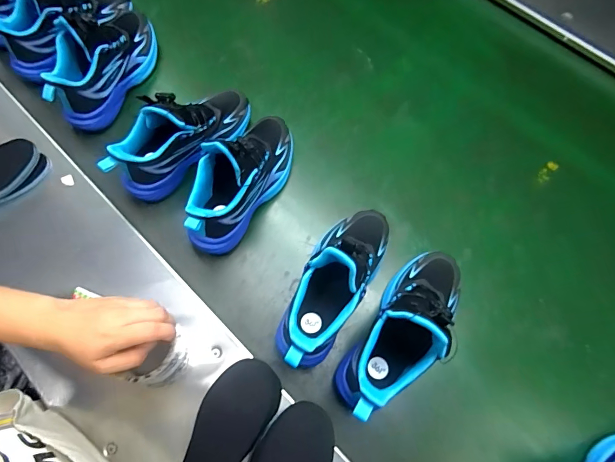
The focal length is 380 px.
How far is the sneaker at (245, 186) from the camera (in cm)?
54.6
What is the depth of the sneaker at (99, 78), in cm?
63.0
